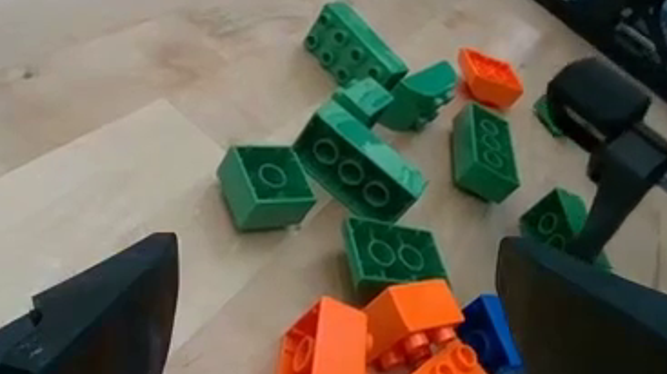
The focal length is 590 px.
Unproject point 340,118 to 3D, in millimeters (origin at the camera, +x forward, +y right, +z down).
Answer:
(295, 3, -34)

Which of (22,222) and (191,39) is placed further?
(191,39)

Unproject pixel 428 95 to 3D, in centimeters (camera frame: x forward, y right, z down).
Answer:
(35.6, 5.5, -5.5)

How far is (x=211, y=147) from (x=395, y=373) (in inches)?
5.18

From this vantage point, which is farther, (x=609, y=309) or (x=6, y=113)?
(x=6, y=113)

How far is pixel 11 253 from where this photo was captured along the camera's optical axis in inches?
7.79

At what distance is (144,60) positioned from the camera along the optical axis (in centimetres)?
29.6

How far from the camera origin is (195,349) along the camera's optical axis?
0.212 m

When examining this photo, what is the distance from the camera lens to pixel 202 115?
29.3 centimetres

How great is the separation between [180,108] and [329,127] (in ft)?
0.246

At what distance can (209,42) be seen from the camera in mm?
335

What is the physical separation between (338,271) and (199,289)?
7.1 cm

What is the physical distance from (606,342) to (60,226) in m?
0.193

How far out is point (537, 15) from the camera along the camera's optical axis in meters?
0.670

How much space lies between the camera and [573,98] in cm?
28.6

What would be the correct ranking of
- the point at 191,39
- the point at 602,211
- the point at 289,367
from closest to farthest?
the point at 289,367 < the point at 602,211 < the point at 191,39

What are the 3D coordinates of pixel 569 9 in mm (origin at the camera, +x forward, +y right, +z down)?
(696, 271, -205)

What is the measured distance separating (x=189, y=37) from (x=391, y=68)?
0.391 feet

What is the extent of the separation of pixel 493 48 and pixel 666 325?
0.503m

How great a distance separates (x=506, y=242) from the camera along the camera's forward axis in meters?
0.107

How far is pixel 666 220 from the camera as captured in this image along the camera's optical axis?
0.480 m

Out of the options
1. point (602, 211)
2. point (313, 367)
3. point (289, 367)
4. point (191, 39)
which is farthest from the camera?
point (191, 39)

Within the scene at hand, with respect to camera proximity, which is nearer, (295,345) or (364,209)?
(295,345)
